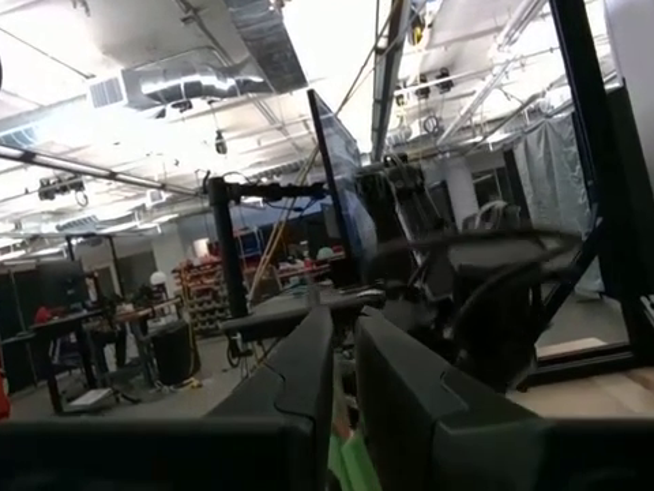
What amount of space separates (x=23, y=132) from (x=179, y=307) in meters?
2.23

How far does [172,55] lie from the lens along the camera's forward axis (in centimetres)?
365.9

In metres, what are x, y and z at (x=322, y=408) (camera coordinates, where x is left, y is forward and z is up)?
(0.001, 0.064, -0.024)

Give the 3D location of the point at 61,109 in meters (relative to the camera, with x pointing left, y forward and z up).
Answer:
(2.254, 3.609, 1.154)

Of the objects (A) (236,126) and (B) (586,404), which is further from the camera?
(A) (236,126)

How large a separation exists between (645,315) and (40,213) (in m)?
5.54

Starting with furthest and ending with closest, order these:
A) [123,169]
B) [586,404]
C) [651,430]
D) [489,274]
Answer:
1. [123,169]
2. [586,404]
3. [489,274]
4. [651,430]

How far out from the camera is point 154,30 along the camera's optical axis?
3.30 meters

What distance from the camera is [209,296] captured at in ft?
15.78

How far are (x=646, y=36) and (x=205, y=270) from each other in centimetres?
443.6

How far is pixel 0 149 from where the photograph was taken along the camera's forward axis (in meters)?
3.69

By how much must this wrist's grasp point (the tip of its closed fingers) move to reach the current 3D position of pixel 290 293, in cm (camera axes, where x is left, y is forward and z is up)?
(12.7, 136.6, -14.2)

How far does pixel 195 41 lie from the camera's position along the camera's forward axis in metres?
3.56

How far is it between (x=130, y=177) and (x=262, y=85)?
1.99 metres

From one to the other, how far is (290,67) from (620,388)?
3.59 m

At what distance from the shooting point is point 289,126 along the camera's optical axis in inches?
199.70

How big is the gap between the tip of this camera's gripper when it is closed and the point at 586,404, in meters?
0.65

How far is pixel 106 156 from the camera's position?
4739mm

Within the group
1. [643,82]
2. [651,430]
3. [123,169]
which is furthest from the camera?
[123,169]

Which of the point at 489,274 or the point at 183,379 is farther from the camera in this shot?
the point at 183,379

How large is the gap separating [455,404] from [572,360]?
80.0 cm

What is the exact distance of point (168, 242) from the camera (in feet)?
16.65

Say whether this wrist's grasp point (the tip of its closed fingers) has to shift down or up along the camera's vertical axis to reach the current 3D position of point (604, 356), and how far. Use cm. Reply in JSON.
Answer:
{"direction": "down", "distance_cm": 16.1}

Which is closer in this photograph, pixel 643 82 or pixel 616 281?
pixel 616 281

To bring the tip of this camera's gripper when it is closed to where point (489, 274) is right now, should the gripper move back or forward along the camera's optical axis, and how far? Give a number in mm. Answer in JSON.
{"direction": "forward", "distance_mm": 217}

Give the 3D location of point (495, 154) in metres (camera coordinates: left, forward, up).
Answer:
(-1.825, 4.914, 0.988)

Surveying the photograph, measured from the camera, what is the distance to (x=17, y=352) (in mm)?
3794
